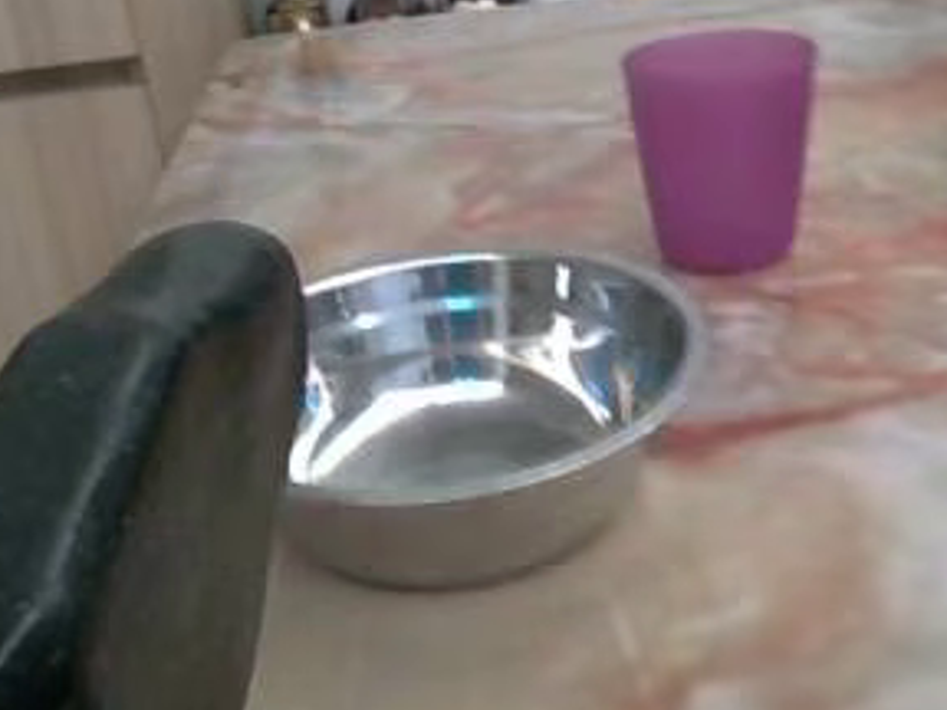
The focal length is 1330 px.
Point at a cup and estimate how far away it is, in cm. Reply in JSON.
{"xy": [715, 142], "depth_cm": 47.7}
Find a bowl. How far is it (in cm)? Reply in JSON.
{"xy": [475, 405], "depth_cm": 40.5}
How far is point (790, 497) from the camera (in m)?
0.365
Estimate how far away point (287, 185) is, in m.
0.675
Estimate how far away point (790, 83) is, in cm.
47.2
